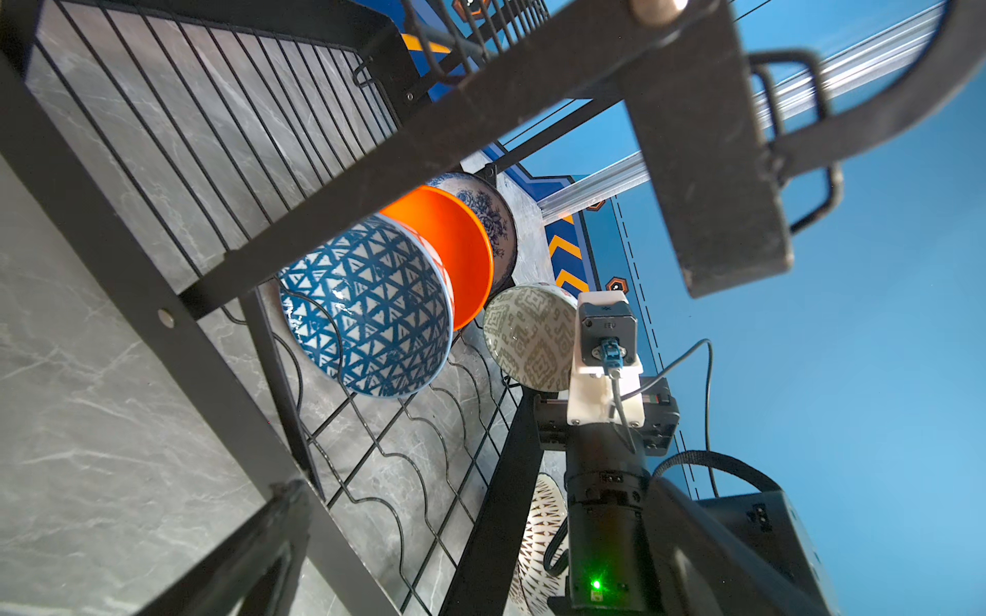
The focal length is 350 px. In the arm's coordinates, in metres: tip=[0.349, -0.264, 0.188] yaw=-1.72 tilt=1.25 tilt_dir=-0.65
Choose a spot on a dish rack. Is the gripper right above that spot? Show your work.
Dish rack: at (265, 110)
Where the gripper would land: (201, 509)
Error right in the picture ≈ -0.047 m, after correcting for the viewing angle (in raw pixels, the point is right of the landing spot)
Error up in the picture ≈ 0.247 m
Picture right, in the arm's axes = (cos(yaw), sin(yaw)) = (cos(-1.72), sin(-1.72)) = (-0.149, -0.989)
Picture up, in the arm's axes = (-sin(yaw), cos(yaw)) = (0.989, -0.149)
Move = error right × picture right + error up × picture up = -0.047 × (-0.149, -0.989) + 0.247 × (0.989, -0.149) = (0.251, 0.010) m
New position = tip + move = (0.349, -0.264) + (0.251, 0.010) = (0.600, -0.254) m
Distance to move = √(0.251² + 0.010²) = 0.251 m
Lined up (within 0.02 m)? 0.251 ≥ 0.02, so no
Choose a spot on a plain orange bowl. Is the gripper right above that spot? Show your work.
Plain orange bowl: at (429, 210)
Where the gripper would land: (201, 509)
Error right in the picture ≈ 0.055 m
Error up in the picture ≈ 0.189 m
Picture right, in the arm's axes = (cos(yaw), sin(yaw)) = (cos(-1.72), sin(-1.72)) = (-0.149, -0.989)
Picture up, in the arm's axes = (-sin(yaw), cos(yaw)) = (0.989, -0.149)
Move = error right × picture right + error up × picture up = 0.055 × (-0.149, -0.989) + 0.189 × (0.989, -0.149) = (0.179, -0.083) m
New position = tip + move = (0.349, -0.264) + (0.179, -0.083) = (0.528, -0.347) m
Distance to move = √(0.179² + (-0.083)²) = 0.197 m
Lined up (within 0.02 m)? 0.197 ≥ 0.02, so no
